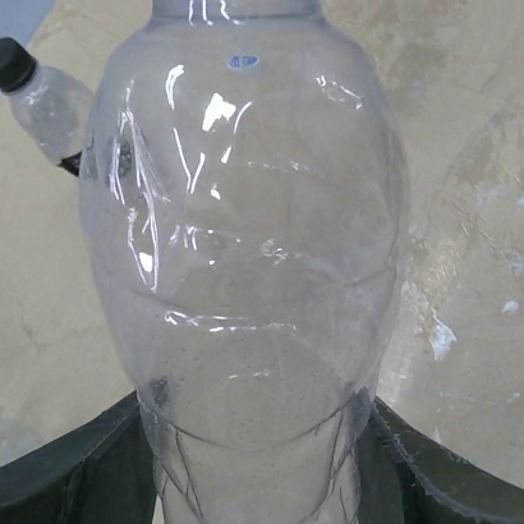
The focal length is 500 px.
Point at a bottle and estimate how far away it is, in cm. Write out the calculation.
Pixel: (51, 102)
Edge pixels: (19, 121), (73, 77)
Size in pixels = √((73 - 19)² + (121 - 77)²) = 70 px
Physical size ≈ 4.9 cm
Depth = focal length · physical size / size in pixels = 500 · 4.9 / 70 = 35.0 cm
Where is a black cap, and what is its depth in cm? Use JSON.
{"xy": [9, 64], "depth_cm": 30.8}
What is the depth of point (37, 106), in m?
0.333
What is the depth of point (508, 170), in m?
0.345
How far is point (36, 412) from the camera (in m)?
0.401
